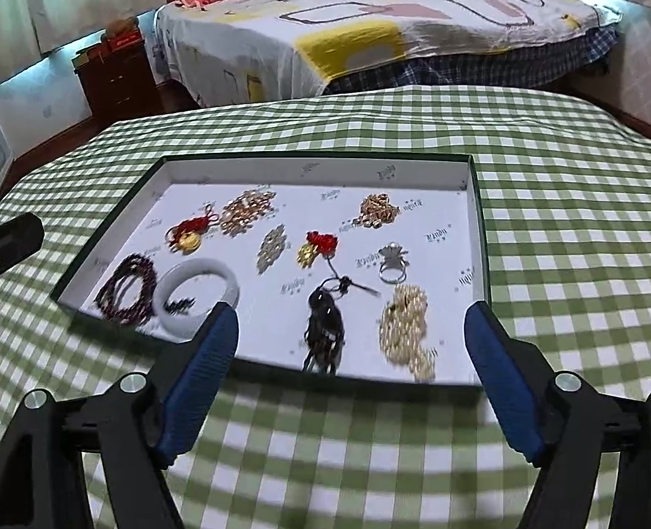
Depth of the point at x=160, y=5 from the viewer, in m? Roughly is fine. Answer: 1.77
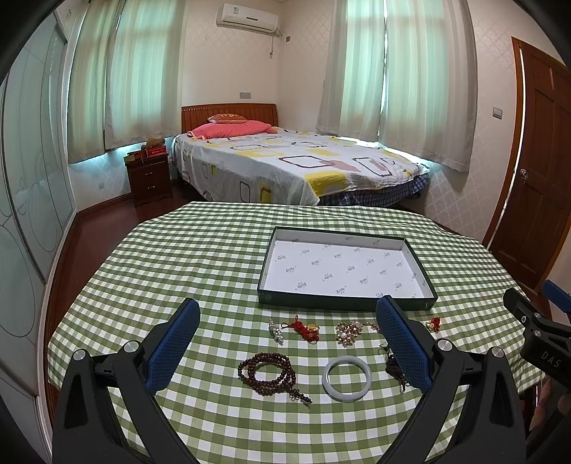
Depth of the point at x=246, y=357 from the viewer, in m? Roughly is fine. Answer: 0.27
